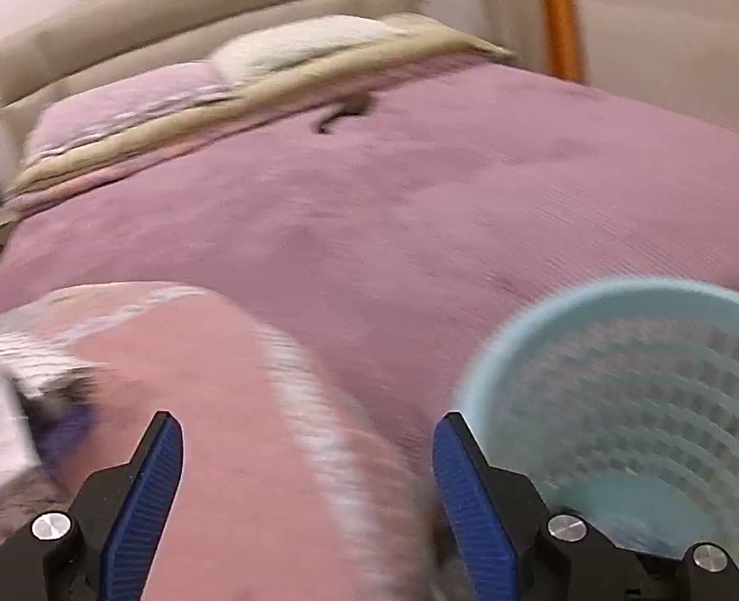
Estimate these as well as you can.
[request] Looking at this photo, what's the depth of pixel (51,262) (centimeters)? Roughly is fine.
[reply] Maybe 100 cm.
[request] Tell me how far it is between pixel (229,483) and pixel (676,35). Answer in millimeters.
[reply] Estimated: 2077 mm.
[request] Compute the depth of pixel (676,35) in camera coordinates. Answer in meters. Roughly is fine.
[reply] Close to 1.52 m.
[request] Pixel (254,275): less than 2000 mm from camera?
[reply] yes
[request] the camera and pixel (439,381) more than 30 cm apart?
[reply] yes
